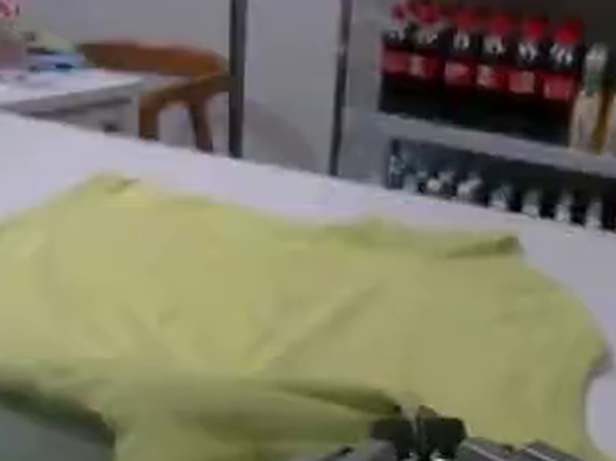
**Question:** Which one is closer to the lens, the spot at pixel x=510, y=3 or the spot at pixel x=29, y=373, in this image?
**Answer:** The spot at pixel x=29, y=373 is closer to the camera.

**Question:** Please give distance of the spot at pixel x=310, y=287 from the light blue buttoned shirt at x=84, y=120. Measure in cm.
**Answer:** I can't see the light blue buttoned shirt here.

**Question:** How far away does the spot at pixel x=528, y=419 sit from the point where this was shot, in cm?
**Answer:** Roughly 36.8 centimetres from the viewpoint.

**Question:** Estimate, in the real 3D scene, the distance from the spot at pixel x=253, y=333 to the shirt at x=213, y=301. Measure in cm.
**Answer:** Around 5.5 centimetres.

